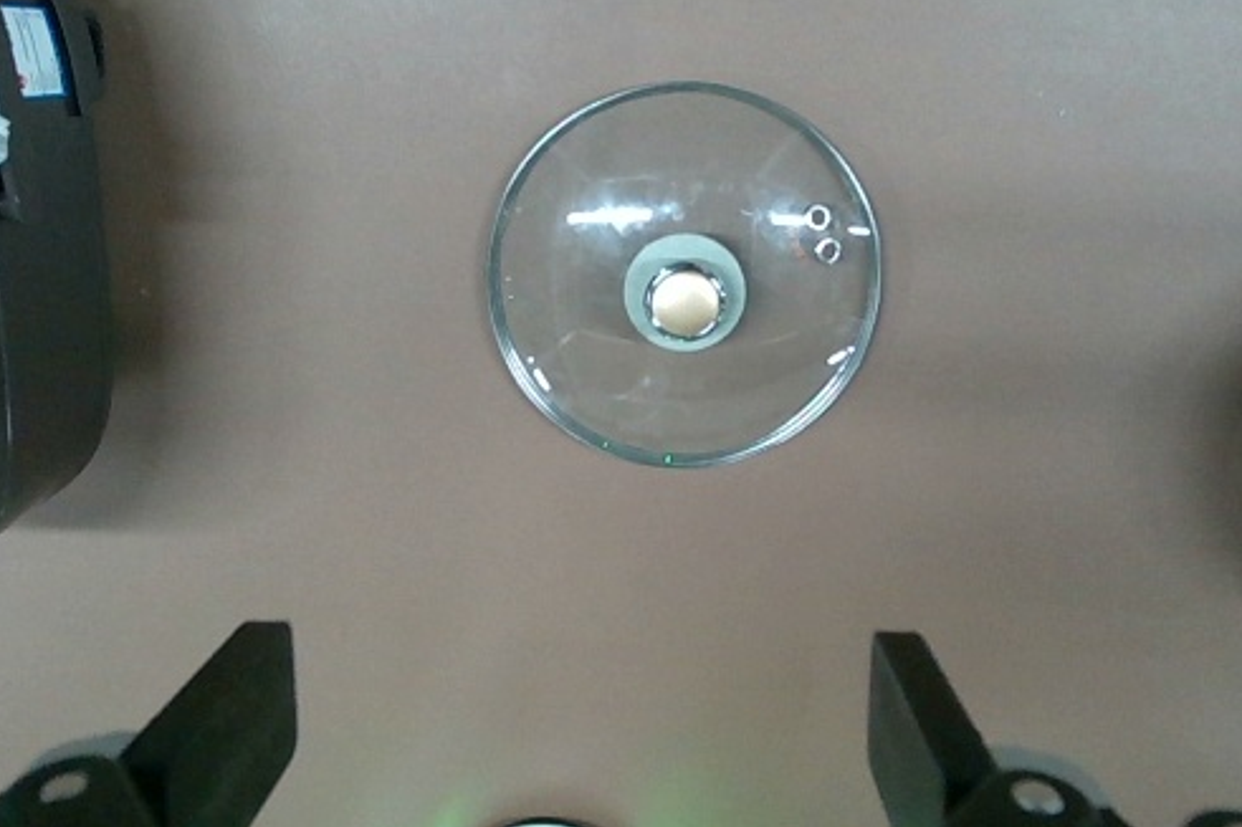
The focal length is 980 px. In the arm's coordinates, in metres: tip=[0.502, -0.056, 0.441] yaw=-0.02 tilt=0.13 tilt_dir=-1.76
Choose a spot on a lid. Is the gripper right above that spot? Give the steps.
Lid: pixel (684, 266)
Spot straight below the gripper: (642, 270)
Gap right in the picture: about 0.024 m
Gap up in the picture: about 0.003 m
Picture right, in the arm's axes = (cos(yaw), sin(yaw)) = (cos(-0.02), sin(-0.02)) = (1.000, -0.020)
Picture up, in the arm's axes = (-sin(yaw), cos(yaw)) = (0.020, 1.000)
Move = gap right * picture right + gap up * picture up = 0.024 * (1.000, -0.020) + 0.003 * (0.020, 1.000) = (0.024, 0.003) m
New position = tip + move = (0.502, -0.056) + (0.024, 0.003) = (0.526, -0.053) m
Length of the move = sqrt(0.024^2 + 0.003^2) = 0.024 m
Lined up (within 0.02 m)? 0.024 >= 0.02, so no
